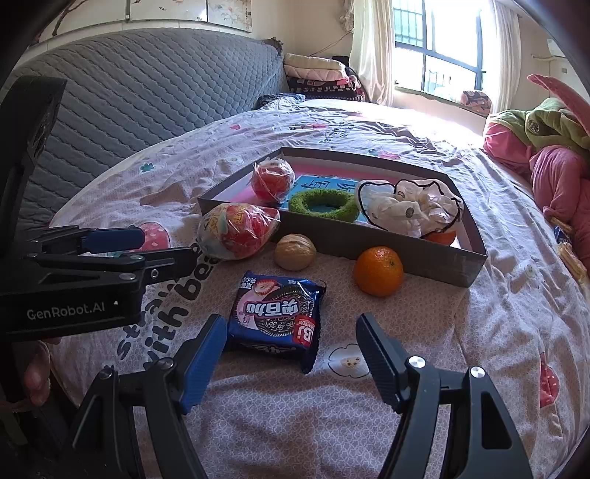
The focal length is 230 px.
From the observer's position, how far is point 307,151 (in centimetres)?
37.5

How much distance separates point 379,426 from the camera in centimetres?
9.9

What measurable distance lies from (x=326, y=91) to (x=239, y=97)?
2.985 feet

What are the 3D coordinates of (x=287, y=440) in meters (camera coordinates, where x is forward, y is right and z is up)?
(0.095, -0.003, -0.101)

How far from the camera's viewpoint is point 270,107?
0.823m

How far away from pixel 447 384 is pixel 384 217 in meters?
0.147

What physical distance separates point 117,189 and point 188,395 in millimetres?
454

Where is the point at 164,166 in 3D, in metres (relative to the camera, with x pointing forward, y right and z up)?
(0.416, -0.286, 0.203)

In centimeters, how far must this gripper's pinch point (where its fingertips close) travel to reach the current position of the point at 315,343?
2.0

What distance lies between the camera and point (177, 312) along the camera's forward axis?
6.48 inches

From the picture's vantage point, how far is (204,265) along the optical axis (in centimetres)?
19.9

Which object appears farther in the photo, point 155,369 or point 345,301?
point 345,301

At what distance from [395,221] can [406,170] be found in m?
0.214

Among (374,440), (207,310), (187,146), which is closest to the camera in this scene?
(374,440)

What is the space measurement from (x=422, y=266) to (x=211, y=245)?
0.180 m

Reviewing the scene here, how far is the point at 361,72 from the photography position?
1.759 meters

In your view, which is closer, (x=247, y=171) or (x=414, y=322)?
(x=414, y=322)

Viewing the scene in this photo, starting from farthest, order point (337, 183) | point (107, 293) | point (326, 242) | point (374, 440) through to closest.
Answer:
point (337, 183), point (326, 242), point (374, 440), point (107, 293)

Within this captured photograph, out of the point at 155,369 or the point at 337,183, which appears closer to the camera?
the point at 155,369

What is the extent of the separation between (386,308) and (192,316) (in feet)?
0.493

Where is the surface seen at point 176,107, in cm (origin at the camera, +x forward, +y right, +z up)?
(66.4, -46.2, 59.8)

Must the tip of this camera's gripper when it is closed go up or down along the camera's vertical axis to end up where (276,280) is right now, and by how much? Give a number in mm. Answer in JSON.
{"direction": "up", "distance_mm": 21}

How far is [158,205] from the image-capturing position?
0.308m

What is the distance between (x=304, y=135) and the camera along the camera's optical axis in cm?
51.6

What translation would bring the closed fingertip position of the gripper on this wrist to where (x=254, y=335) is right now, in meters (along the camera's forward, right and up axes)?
(0.002, -0.024, -0.011)

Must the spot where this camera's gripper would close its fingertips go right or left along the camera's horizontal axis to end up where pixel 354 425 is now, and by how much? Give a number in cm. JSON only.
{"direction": "right", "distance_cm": 3.5}

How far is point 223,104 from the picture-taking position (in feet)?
2.972
